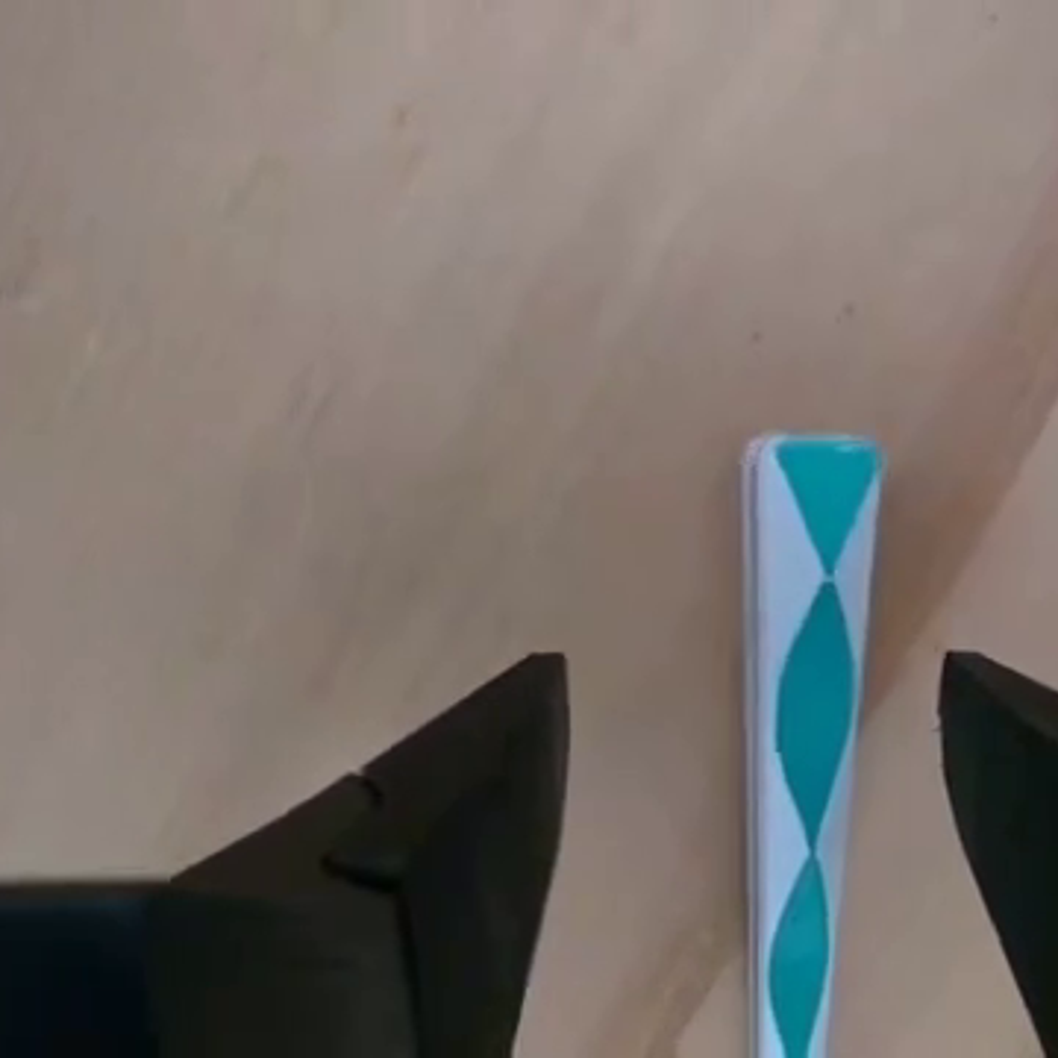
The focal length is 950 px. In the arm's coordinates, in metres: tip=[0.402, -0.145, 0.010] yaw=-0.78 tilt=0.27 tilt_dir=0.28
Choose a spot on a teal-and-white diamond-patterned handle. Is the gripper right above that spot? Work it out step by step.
Teal-and-white diamond-patterned handle: pixel (812, 474)
Going straight down, the gripper lands at: (750, 691)
Gap right in the image ≈ 0.007 m
Gap up in the image ≈ 0.026 m
Image right, in the arm's axes = (cos(yaw), sin(yaw)) = (cos(-0.78), sin(-0.78)) = (0.711, -0.703)
Image up, in the arm's axes = (-sin(yaw), cos(yaw)) = (0.703, 0.711)
Move = gap right · image right + gap up · image up = 0.007 · (0.711, -0.703) + 0.026 · (0.703, 0.711) = (0.023, 0.014) m
New position = tip + move = (0.402, -0.145) + (0.023, 0.014) = (0.425, -0.131) m
Distance to move = √(0.023² + 0.014²) = 0.027 m
Lined up (within 0.02 m)? 0.027 ≥ 0.02, so no
